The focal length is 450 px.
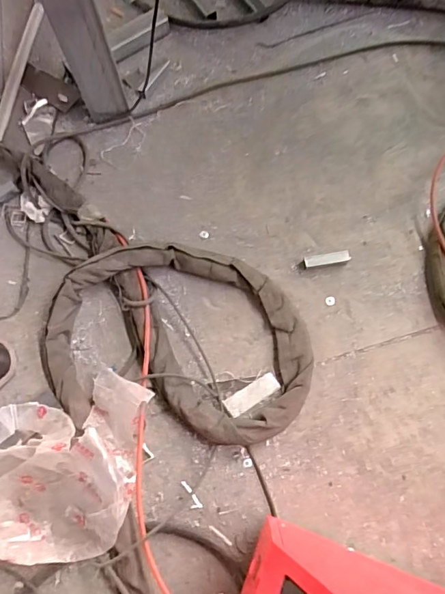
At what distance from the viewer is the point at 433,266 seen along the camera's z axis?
80.8 cm

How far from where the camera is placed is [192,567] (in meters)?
0.72

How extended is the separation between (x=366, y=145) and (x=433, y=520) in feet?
2.24

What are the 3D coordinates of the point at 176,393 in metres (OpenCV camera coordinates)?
(-0.076, 0.160, 0.750)

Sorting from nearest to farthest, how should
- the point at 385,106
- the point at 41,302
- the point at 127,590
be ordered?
the point at 127,590 → the point at 41,302 → the point at 385,106

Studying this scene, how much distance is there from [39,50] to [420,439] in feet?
3.44

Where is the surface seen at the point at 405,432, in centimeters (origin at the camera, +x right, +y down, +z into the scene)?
(30.7, 22.7, 75.9)

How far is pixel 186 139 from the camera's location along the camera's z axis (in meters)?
0.89

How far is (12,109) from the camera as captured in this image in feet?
3.01

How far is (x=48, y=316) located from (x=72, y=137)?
0.36 meters

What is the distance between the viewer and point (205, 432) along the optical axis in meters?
0.74

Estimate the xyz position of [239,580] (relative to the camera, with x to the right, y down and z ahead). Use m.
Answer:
(0.027, 0.441, 0.705)

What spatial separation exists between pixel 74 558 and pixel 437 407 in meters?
0.63

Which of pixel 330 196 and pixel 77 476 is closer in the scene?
pixel 77 476

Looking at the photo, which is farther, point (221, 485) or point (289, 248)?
point (289, 248)

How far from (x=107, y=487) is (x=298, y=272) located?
48.1 cm

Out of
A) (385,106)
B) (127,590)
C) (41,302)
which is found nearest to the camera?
(127,590)

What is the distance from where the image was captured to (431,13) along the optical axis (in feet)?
3.14

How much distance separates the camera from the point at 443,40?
0.95m

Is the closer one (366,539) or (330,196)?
(366,539)

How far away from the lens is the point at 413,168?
34.51 inches

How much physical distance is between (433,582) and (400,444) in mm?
203

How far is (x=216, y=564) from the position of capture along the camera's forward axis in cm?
71.6
